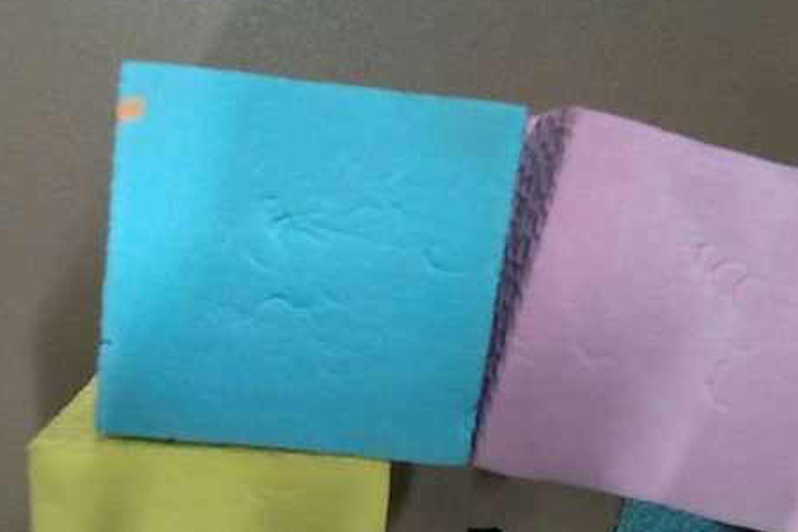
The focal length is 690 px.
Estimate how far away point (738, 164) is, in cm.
10.1
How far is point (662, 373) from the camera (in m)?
0.11
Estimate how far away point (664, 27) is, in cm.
15.8
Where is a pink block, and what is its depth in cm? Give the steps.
Location: (683, 364)
Opposite edges: (651, 498), (729, 151)
Apparent size = √((729 − 651)² + (498 − 151)²) = 356 px
Physical size ≈ 5.5 cm
Distance = focal length × physical size ÷ apparent size = 690 × 5.5 ÷ 356 = 10.7 cm
